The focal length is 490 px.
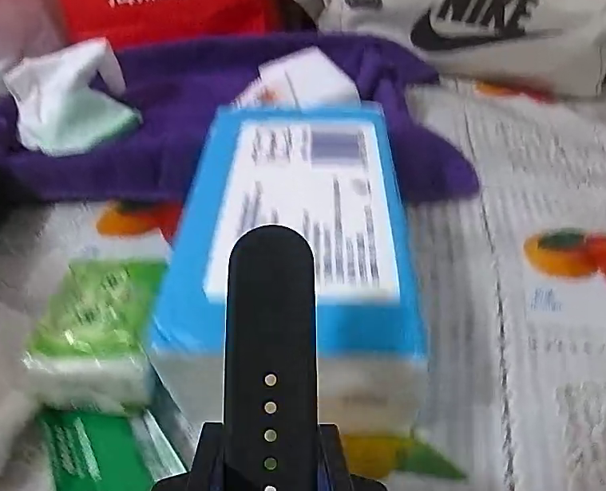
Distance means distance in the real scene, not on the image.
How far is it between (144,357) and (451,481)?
12.5 centimetres

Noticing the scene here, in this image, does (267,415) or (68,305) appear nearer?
(267,415)

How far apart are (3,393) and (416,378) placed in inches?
6.54

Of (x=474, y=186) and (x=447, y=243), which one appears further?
(x=474, y=186)

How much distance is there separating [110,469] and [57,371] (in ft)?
0.14

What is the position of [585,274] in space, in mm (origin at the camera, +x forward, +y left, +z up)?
(238, -155, -11)

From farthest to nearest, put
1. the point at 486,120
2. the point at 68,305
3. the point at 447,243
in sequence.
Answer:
the point at 486,120 → the point at 447,243 → the point at 68,305

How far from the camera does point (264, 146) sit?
22.2cm

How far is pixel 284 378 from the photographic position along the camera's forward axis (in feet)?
0.34

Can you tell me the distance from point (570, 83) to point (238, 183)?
383 millimetres

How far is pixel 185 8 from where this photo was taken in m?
0.44

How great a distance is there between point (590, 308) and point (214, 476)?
0.21 metres

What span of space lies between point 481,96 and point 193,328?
36.3 centimetres

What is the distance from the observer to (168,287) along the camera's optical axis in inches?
6.39

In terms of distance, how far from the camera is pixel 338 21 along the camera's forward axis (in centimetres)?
42.9

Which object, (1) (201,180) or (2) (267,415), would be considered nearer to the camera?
(2) (267,415)

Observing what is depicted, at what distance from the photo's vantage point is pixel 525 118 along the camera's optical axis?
14.93 inches

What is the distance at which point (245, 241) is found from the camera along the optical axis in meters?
0.12

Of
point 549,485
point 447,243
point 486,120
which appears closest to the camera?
point 549,485

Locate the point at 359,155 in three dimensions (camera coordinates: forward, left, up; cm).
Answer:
(21.5, -2.5, 4.0)

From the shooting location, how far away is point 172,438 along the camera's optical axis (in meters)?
0.17

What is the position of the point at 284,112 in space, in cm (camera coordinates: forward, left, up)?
(24.5, 0.9, 6.8)

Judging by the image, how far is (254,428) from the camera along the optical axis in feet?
0.33
